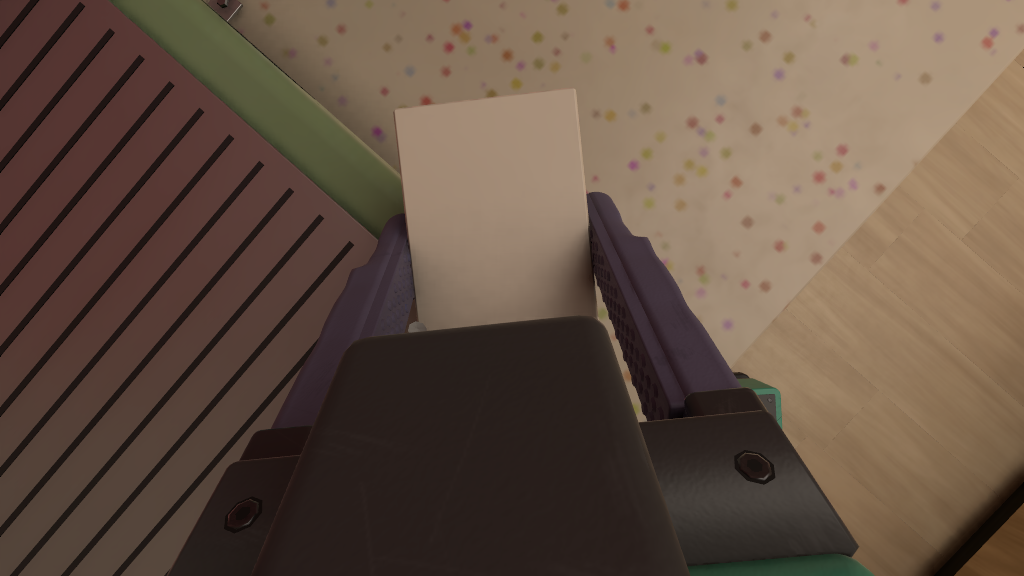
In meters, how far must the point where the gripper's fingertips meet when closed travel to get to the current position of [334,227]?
0.097

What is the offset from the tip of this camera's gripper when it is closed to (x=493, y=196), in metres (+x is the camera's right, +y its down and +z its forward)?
(-0.001, -0.005, -0.025)

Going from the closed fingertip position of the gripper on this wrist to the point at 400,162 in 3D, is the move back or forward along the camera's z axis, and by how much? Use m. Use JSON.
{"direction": "back", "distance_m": 0.025}

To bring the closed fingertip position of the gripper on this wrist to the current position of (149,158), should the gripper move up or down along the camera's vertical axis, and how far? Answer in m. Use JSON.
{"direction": "up", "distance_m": 0.040}

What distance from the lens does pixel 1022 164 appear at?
1200 millimetres

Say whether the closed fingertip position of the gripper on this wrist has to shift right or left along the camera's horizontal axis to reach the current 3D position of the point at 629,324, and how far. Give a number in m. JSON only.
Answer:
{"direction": "right", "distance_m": 0.032}

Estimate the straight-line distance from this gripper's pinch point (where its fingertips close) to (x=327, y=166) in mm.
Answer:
110

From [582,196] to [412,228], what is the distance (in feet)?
0.184

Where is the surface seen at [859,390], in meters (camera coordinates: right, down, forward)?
(0.975, 0.288, 1.226)

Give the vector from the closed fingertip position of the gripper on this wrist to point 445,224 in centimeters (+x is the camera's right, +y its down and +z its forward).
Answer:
(-1.7, 0.4, -2.5)

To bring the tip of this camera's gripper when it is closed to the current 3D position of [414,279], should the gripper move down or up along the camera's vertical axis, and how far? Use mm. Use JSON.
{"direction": "down", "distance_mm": 22}

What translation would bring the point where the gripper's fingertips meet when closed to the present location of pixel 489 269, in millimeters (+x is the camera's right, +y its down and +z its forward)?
(-3, 19, -24)

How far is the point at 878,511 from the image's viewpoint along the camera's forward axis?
48.50 inches

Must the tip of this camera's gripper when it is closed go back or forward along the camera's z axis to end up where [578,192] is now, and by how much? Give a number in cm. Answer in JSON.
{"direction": "back", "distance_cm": 2.6}

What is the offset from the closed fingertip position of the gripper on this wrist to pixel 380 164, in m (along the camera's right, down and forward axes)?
(-0.064, -0.040, 0.060)

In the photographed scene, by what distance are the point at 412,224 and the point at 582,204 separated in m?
0.056

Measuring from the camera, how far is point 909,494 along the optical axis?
4.030 ft

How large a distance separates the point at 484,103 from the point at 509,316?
69mm

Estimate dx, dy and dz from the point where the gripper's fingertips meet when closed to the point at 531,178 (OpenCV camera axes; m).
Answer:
(0.011, -0.011, -0.026)

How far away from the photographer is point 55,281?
22.1cm
